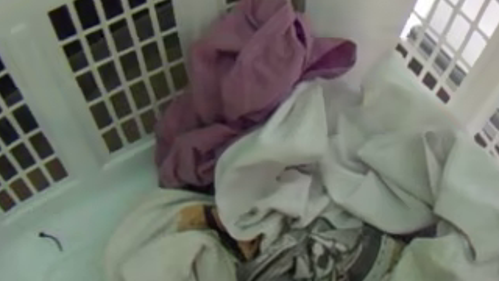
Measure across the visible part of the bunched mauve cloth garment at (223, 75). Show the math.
Actual size ≈ 9.1 cm
Edge pixels: (194, 42), (264, 122)
Size in the image = sqrt((264 - 194)^2 + (122 - 42)^2) = 106 px
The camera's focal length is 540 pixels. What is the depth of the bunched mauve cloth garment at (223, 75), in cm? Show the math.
Depth = focal length * actual size / size in the image = 540 * 9.1 / 106 = 46.4 cm
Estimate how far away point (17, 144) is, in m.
0.423
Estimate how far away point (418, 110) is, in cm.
47.5
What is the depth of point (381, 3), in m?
0.505
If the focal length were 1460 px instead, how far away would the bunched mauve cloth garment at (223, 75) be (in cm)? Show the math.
Depth = focal length * actual size / size in the image = 1460 * 9.1 / 106 = 125.3 cm
